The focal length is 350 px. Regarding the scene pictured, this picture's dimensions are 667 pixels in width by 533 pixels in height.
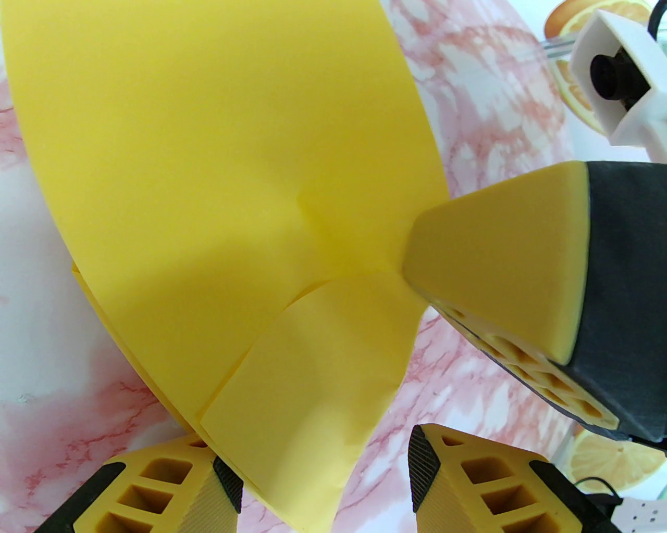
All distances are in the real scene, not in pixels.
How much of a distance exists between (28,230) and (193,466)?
0.069 meters

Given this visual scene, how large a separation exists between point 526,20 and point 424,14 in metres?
0.478

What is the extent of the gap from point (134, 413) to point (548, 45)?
0.803 metres

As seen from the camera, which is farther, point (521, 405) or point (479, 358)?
point (521, 405)

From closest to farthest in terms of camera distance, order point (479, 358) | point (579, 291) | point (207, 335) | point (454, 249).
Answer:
point (579, 291), point (454, 249), point (207, 335), point (479, 358)

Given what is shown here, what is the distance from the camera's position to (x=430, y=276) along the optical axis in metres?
0.067

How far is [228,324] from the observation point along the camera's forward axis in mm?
91

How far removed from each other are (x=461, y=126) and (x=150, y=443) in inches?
8.31

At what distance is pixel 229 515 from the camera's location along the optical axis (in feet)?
0.237

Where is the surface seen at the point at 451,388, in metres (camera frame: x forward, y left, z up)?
(0.167, -0.066, -0.062)

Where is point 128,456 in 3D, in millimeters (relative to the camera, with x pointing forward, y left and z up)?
(64, 46, -45)

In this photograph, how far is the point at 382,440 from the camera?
134 mm

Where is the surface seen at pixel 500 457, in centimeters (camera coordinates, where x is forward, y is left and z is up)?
(6.5, -4.2, -4.4)

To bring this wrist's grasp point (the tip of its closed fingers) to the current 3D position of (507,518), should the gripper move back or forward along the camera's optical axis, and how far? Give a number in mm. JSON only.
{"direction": "back", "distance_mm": 47}

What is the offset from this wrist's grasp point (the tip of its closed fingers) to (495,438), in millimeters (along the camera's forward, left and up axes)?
(120, -132, -79)

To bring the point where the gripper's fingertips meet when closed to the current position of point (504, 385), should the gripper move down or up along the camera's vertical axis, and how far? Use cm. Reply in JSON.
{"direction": "down", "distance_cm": 3.7}

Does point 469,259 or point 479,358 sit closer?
point 469,259

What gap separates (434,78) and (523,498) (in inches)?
7.67

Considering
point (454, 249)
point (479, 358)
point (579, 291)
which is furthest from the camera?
point (479, 358)

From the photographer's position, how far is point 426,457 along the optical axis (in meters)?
0.076

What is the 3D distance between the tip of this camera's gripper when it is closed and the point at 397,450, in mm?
71

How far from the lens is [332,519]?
0.375 ft

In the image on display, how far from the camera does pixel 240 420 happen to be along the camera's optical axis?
0.083 meters

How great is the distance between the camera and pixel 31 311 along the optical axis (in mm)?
61

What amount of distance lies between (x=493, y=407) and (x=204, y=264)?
20.9 cm

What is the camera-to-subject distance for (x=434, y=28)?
177 millimetres
